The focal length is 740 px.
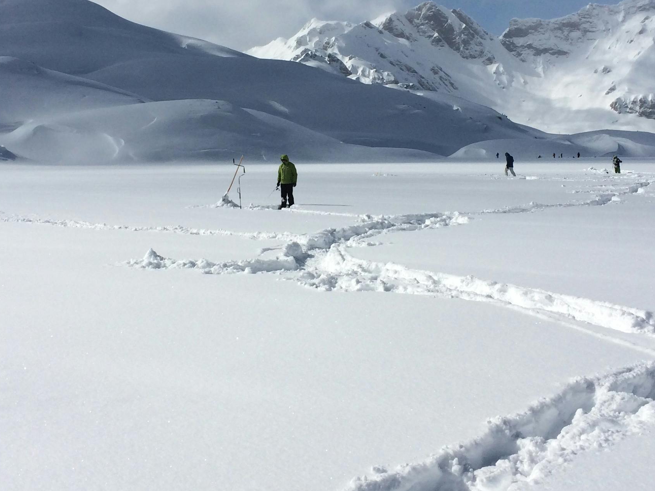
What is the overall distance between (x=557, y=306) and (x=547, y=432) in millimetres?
3378

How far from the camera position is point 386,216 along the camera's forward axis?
1717cm

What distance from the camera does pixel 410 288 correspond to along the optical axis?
29.3 feet

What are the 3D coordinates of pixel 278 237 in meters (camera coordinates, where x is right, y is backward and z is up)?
(-0.89, -13.53, 0.16)

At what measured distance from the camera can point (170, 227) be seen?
1504cm

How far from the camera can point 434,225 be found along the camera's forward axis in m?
16.0

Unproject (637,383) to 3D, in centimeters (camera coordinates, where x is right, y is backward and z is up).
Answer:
(214, -535, -93)

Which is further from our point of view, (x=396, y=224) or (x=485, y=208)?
(x=485, y=208)

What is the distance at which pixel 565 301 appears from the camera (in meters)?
7.86

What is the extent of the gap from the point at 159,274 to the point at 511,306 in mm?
4433

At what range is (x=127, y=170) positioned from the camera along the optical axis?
189 feet

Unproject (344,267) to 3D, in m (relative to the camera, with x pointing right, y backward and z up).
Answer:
(0.23, -10.52, -0.29)

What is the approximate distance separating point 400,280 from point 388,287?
524mm

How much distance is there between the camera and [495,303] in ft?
26.2

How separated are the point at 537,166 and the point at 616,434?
6017 centimetres

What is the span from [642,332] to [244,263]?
17.6ft

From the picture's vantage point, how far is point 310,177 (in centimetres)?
4174

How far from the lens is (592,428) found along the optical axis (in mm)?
4584

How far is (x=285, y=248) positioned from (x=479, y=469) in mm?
7944
